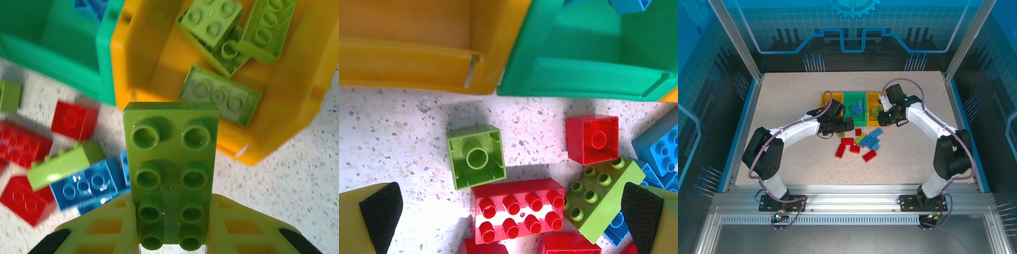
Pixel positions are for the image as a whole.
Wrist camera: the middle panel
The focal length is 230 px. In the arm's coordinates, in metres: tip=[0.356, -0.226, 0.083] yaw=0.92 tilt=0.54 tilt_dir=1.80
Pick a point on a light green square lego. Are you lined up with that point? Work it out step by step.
Light green square lego: at (476, 158)
Spot straight below the gripper: (482, 162)
Gap right in the picture ≈ -0.003 m
Gap up in the picture ≈ 0.002 m
Picture right, in the arm's axes = (cos(yaw), sin(yaw)) = (cos(0.92), sin(0.92)) = (0.606, 0.796)
Picture up, in the arm's axes = (-sin(yaw), cos(yaw)) = (-0.796, 0.606)
Move = gap right * picture right + gap up * picture up = -0.003 * (0.606, 0.796) + 0.002 * (-0.796, 0.606) = (-0.003, -0.001) m
Goal = tip + move = (0.356, -0.226) + (-0.003, -0.001) = (0.353, -0.227) m
Distance to move = sqrt((-0.003)^2 + (-0.001)^2) = 0.003 m
Lined up (within 0.02 m)? 0.003 < 0.02, so yes
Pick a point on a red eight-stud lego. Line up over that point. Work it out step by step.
Red eight-stud lego: at (517, 209)
Spot straight below the gripper: (482, 162)
Gap right in the picture ≈ 0.022 m
Gap up in the picture ≈ -0.032 m
Picture right, in the arm's axes = (cos(yaw), sin(yaw)) = (cos(0.92), sin(0.92)) = (0.606, 0.796)
Picture up, in the arm's axes = (-sin(yaw), cos(yaw)) = (-0.796, 0.606)
Move = gap right * picture right + gap up * picture up = 0.022 * (0.606, 0.796) + (-0.032) * (-0.796, 0.606) = (0.039, -0.002) m
Goal = tip + move = (0.356, -0.226) + (0.039, -0.002) = (0.395, -0.228) m
Distance to move = sqrt(0.039^2 + (-0.002)^2) = 0.039 m
Lined up already (within 0.02 m)? 0.039 >= 0.02, so no
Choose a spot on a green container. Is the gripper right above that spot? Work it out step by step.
Green container: at (597, 70)
Spot straight below the gripper: (482, 162)
Gap right in the picture ≈ 0.062 m
Gap up in the picture ≈ 0.055 m
Picture right, in the arm's axes = (cos(yaw), sin(yaw)) = (cos(0.92), sin(0.92)) = (0.606, 0.796)
Picture up, in the arm's axes = (-sin(yaw), cos(yaw)) = (-0.796, 0.606)
Move = gap right * picture right + gap up * picture up = 0.062 * (0.606, 0.796) + 0.055 * (-0.796, 0.606) = (-0.006, 0.083) m
Goal = tip + move = (0.356, -0.226) + (-0.006, 0.083) = (0.350, -0.143) m
Distance to move = sqrt((-0.006)^2 + 0.083^2) = 0.083 m
Lined up (within 0.02 m)? 0.083 >= 0.02, so no
